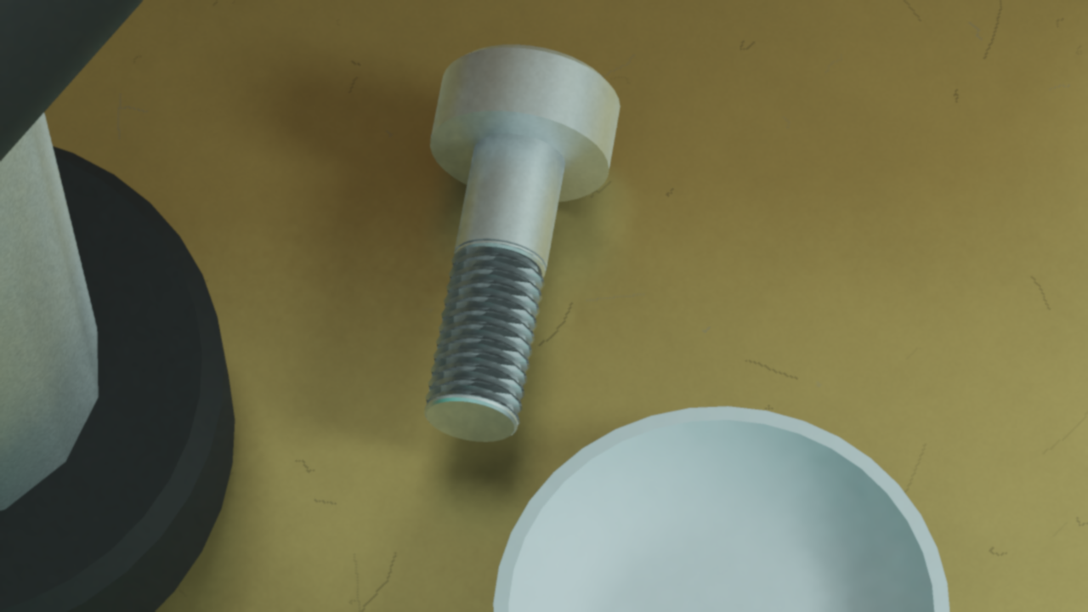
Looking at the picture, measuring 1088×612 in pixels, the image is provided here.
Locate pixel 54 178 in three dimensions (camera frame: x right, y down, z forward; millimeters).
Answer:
(-91, -24, 816)

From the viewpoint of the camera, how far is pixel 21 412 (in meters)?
0.839

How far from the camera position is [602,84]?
0.911m

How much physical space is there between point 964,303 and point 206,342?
0.529 ft

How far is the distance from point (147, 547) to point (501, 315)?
87mm

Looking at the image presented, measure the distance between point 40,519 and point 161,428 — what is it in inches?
1.20

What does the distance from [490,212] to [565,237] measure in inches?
1.31

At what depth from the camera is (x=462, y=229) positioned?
90.3 centimetres

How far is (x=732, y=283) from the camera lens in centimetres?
92.3

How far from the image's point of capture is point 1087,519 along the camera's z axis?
89.6 centimetres

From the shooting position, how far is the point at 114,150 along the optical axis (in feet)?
3.086

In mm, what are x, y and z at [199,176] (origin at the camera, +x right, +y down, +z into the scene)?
(-74, -28, 937)

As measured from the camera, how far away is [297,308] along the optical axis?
0.922 meters

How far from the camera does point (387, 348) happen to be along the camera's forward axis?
0.917 metres

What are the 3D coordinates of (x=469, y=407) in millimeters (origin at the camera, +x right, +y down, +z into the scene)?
(-15, 20, 882)

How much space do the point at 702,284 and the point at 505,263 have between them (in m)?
0.050

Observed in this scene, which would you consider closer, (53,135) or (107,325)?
(107,325)

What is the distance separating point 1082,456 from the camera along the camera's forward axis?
0.902m
